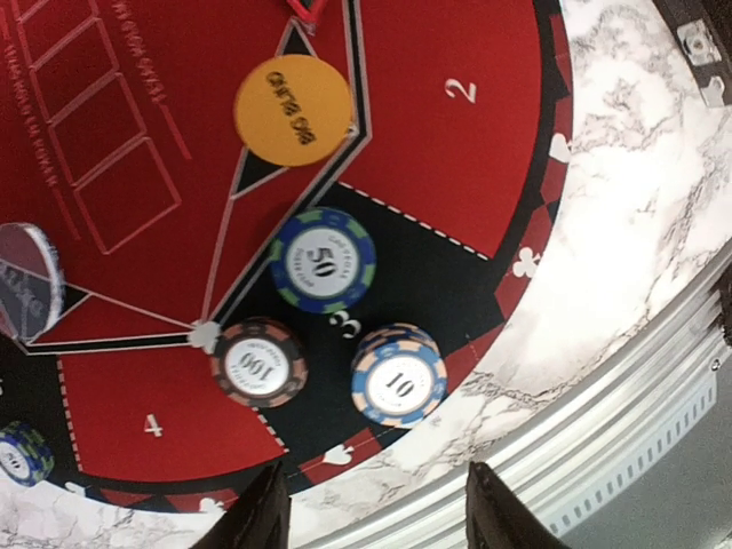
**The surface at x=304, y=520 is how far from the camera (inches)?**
7.6

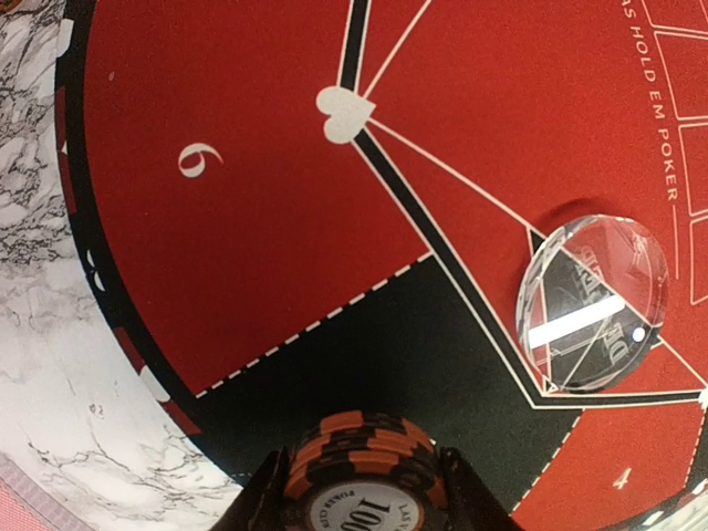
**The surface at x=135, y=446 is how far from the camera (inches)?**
4.7

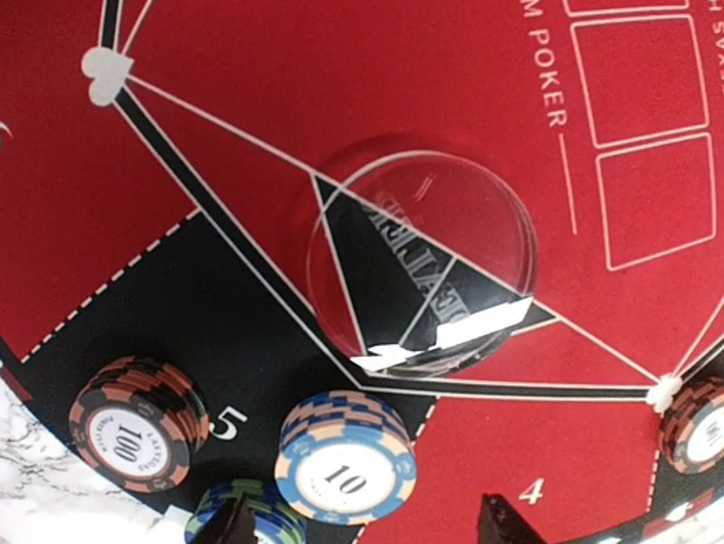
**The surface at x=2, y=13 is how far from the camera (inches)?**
3.7

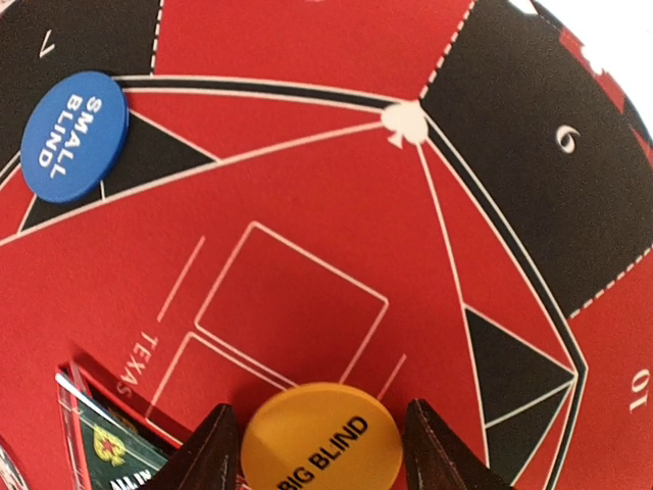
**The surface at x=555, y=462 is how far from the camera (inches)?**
3.8

